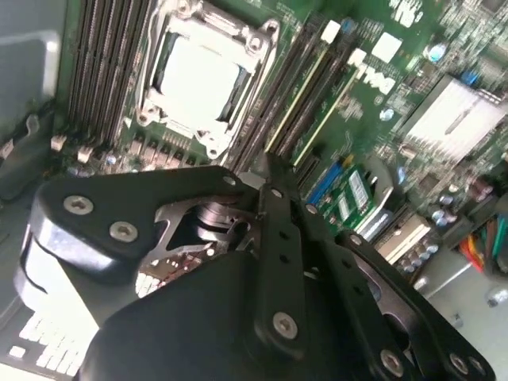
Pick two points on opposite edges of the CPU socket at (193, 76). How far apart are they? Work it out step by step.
Real size ~ 7.6 cm
Endpoints: (145, 64), (258, 93)
Size in pixels = sqrt((258 - 145)**2 + (93 - 64)**2) = 117 px
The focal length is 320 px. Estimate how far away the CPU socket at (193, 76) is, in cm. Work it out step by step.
Depth = focal length * real size / size in pixels = 320 * 7.6 / 117 = 20.8 cm
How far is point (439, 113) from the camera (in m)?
0.194
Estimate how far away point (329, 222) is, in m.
0.206
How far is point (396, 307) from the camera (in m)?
0.102
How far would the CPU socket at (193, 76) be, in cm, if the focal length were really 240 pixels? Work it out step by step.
Depth = focal length * real size / size in pixels = 240 * 7.6 / 117 = 15.6 cm
